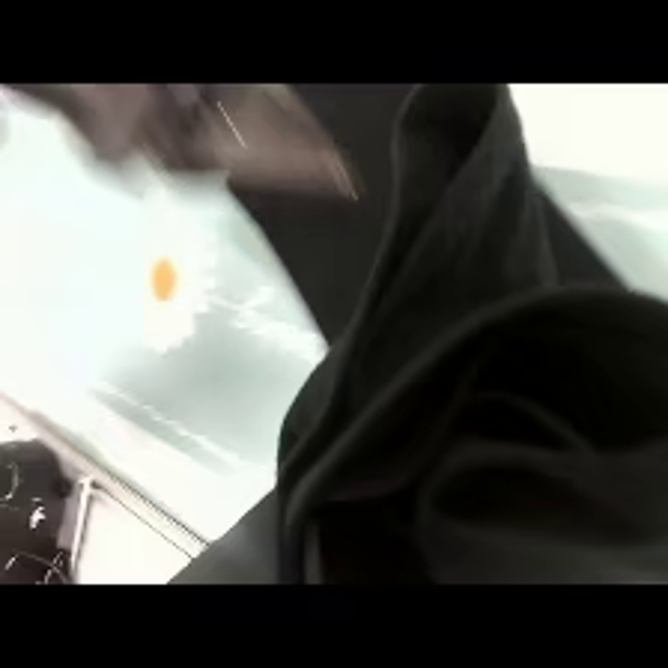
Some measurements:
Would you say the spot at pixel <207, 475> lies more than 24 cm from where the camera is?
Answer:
Yes.
